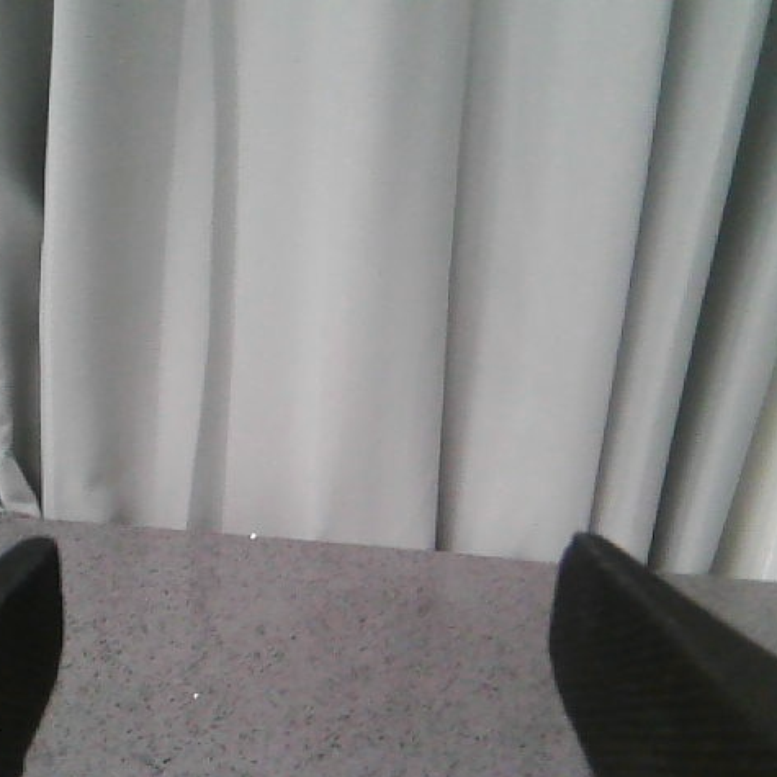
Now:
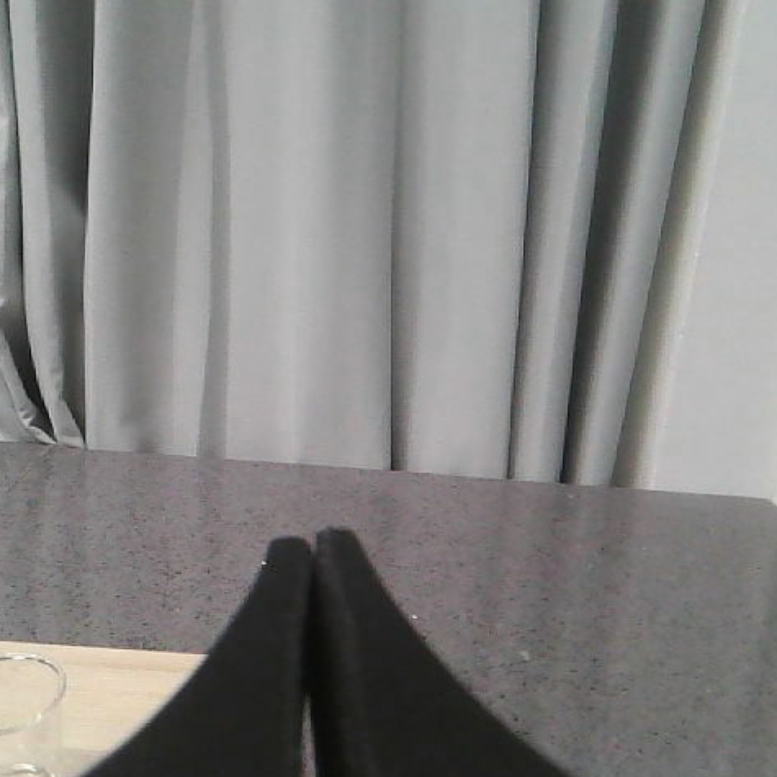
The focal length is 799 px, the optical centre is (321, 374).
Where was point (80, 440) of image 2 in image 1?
[35, 507]
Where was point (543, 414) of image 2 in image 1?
[638, 487]
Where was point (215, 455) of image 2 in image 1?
[209, 529]
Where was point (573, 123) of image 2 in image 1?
[709, 111]
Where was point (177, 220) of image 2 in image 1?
[167, 223]
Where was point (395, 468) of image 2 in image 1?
[441, 548]
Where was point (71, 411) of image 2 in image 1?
[22, 470]
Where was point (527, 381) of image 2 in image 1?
[619, 445]
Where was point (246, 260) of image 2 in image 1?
[256, 278]
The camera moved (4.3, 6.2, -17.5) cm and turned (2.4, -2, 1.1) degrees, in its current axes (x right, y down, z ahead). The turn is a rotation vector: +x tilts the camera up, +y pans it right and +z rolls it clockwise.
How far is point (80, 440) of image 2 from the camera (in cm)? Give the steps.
In image 1: (35, 507)
Lens distortion: small
Corrected for the turn = (35, 507) rotated by (-2.4, 2, -1.1) degrees = (67, 545)
Disparity in y = 545 - 440 = 105 px
Pixels from centre = 545 - 374 = 171 px
Depth = (focal length * move down - pixels from centre * move ahead) / disparity = (799 * 6.2 - 171 * (-17.5)) / 105 = (4953.8 - (-2992.5)) / 105 = 7946.3 / 105 = 75.7 cm
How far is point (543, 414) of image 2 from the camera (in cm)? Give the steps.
In image 1: (638, 487)
Lens distortion: small
Corrected for the turn = (638, 487) rotated by (-2.4, 2, -1.1) degrees = (676, 517)
Disparity in x = 676 - 543 = 133 px
Pixels from centre = 676 - 321 = 355 px
Depth = (focal length * move right - pixels from centre * move ahead) / disparity = (799 * 4.3 - 355 * (-17.5)) / 133 = (3435.7 - (-6212.5)) / 133 = 9648.2 / 133 = 72.5 cm
